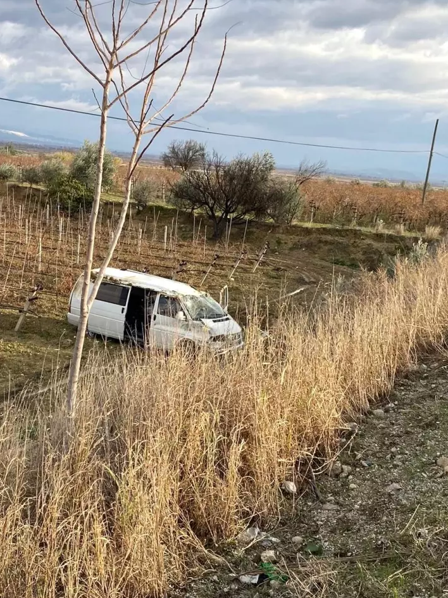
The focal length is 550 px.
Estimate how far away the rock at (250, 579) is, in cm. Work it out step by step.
Endpoints: (238, 580), (267, 577)
True size ≈ 15.7 cm
Size in pixels = √((267 − 238)² + (580 − 577)²) = 29 px
Depth = focal length × true size / size in pixels = 550 × 15.7 / 29 = 297.8 cm
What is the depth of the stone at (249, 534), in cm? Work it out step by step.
Endpoints: (237, 543), (261, 531)
True size ≈ 16.6 cm
Size in pixels = √((261 − 237)² + (543 − 531)²) = 27 px
Depth = focal length × true size / size in pixels = 550 × 16.6 / 27 = 338.1 cm
